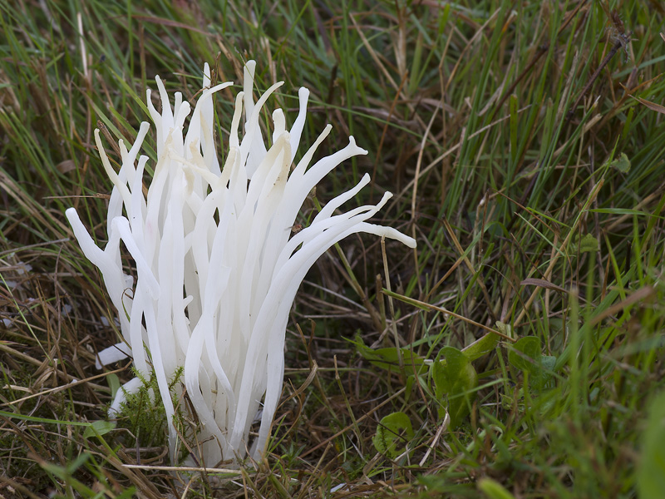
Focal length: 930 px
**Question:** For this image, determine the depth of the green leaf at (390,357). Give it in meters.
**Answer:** Roughly 0.208 m.

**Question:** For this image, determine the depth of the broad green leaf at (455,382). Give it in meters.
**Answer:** Roughly 0.191 m.

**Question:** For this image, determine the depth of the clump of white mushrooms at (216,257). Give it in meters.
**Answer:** Roughly 0.178 m.

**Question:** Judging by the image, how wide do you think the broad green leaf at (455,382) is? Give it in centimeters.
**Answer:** 0.9 cm wide.

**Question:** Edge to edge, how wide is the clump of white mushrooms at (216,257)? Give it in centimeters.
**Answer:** It's about 6.6 cm across.

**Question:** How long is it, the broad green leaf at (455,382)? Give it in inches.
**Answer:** 0.6 in.

